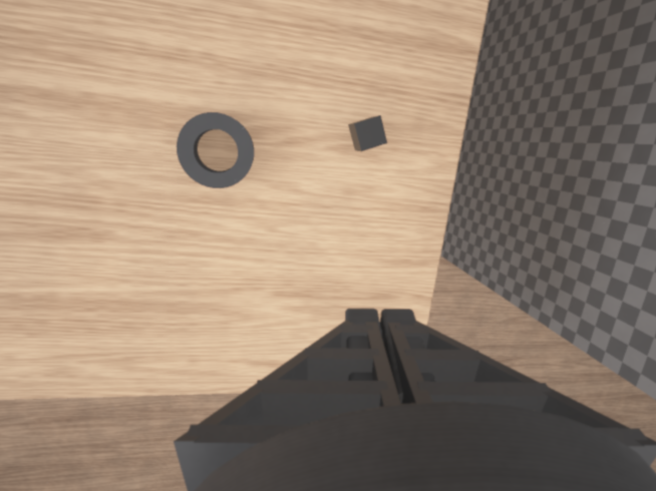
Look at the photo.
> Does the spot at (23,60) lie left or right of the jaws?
left
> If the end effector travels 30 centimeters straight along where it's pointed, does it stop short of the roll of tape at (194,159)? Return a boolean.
false
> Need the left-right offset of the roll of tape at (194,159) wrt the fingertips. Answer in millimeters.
114 millimeters to the left
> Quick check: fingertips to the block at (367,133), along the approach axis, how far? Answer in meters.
0.220 meters
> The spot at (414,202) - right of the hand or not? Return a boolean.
true
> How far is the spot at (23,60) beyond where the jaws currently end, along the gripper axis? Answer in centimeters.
21.0 centimeters
